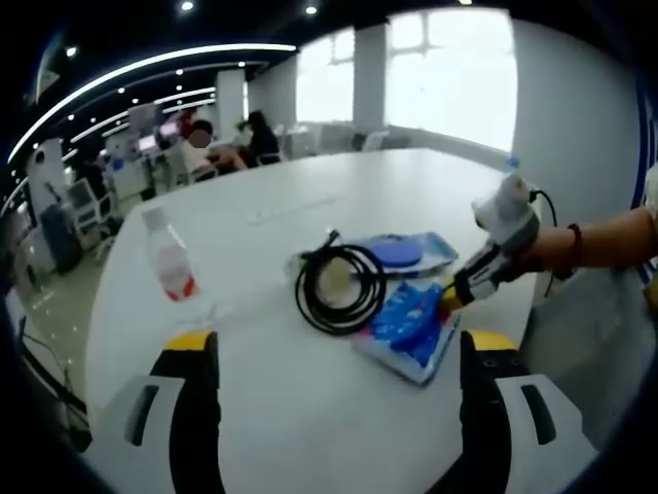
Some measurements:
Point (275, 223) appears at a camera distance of 0.50 m.
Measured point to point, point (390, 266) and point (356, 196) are 0.36 m apart.
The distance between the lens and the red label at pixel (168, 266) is 0.18 m.
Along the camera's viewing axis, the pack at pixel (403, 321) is 0.24 m out.
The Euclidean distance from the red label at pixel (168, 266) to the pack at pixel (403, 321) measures 0.28 m.
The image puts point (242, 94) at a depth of 4.19 m.
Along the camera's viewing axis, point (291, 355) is 0.23 m out.
